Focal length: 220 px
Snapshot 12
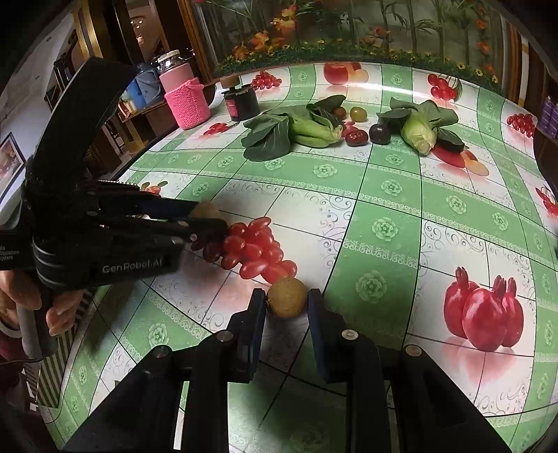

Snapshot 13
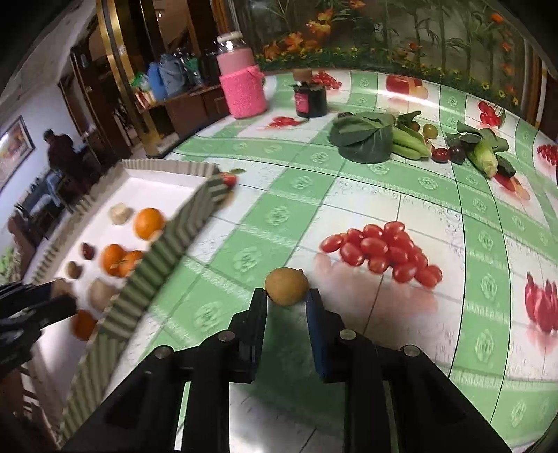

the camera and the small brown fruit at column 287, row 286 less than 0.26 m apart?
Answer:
Yes.
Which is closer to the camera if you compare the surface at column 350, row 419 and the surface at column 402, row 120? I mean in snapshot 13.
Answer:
The surface at column 350, row 419.
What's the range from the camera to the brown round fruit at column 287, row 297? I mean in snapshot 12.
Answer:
0.109 m.
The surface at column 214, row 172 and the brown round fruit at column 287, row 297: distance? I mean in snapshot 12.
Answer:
0.193 m.
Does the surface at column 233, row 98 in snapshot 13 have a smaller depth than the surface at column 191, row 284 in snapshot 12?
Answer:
No.
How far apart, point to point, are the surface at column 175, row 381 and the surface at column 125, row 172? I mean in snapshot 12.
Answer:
0.438 m.
